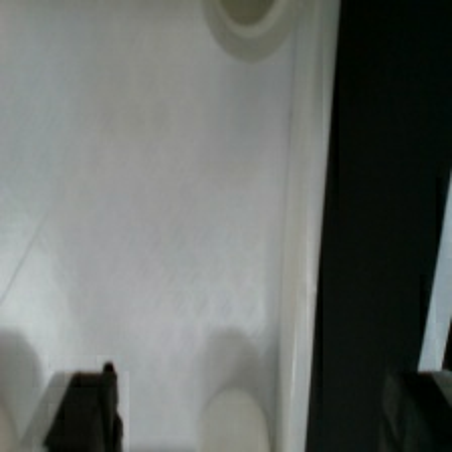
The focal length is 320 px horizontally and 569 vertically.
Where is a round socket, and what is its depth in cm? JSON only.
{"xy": [239, 394], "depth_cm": 14.1}
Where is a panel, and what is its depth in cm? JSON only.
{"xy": [142, 202], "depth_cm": 12.7}
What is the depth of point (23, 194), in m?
0.12
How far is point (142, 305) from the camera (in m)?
0.14
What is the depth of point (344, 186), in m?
0.13
